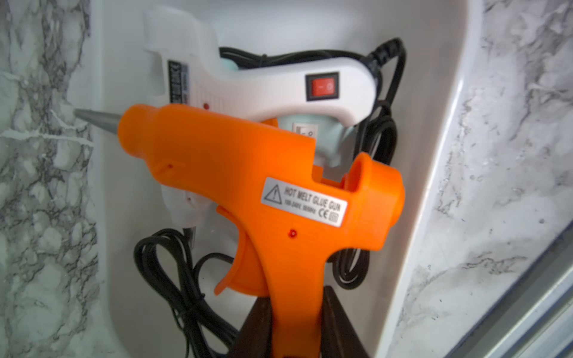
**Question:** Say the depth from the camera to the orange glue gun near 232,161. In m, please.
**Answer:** Estimated at 0.067m.

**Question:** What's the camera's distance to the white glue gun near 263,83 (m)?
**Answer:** Estimated at 0.088m.

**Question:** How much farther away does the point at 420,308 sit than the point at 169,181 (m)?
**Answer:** It's 0.087m deeper.

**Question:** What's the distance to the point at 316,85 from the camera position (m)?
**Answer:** It's 0.089m away.

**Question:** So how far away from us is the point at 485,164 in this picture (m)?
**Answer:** It's about 0.133m away.

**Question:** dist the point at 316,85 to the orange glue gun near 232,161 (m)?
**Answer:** approx 0.050m

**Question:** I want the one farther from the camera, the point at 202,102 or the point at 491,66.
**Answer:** The point at 491,66 is the farther one.

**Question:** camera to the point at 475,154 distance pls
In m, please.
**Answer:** About 0.133m from the camera.

